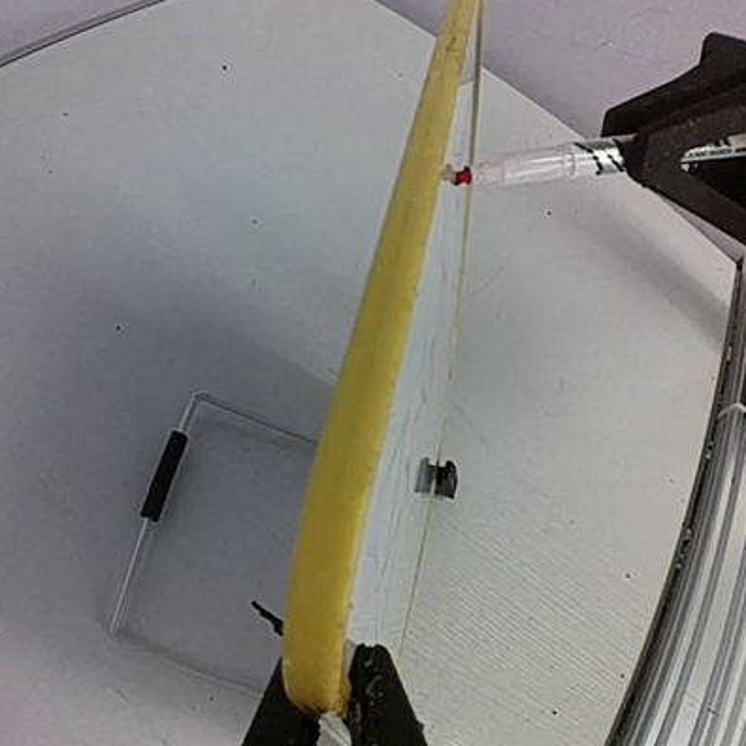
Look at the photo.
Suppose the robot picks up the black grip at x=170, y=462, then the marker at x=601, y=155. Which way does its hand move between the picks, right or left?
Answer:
right
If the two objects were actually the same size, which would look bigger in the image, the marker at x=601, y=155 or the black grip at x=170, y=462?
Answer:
the marker
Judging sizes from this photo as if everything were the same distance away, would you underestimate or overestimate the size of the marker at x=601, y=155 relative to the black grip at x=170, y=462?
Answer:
overestimate
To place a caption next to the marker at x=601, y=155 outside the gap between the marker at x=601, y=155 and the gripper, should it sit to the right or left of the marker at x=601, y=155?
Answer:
right
